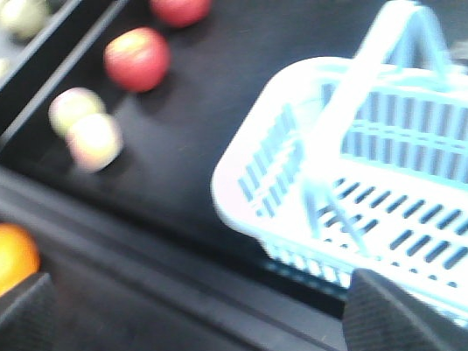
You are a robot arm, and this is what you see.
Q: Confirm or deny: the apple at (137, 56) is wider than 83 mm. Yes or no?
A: yes
